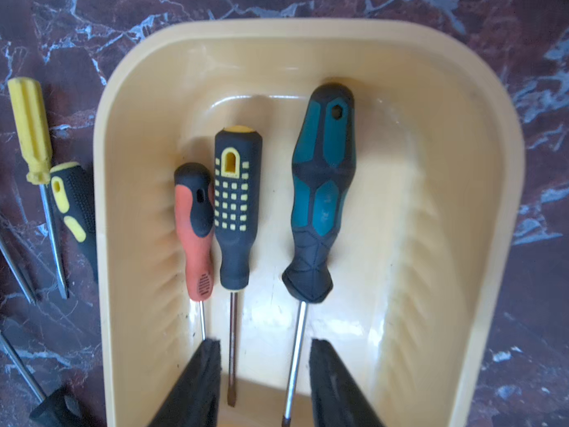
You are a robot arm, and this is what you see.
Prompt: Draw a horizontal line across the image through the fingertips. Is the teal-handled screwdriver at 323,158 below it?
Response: No.

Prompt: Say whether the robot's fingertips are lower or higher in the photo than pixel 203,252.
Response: Lower.

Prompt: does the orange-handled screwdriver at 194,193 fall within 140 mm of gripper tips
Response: Yes.

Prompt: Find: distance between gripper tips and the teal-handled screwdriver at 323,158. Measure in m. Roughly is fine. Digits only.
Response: 0.08

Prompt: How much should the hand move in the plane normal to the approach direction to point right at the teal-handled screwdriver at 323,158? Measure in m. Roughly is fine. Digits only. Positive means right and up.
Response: (0.03, 0.04)

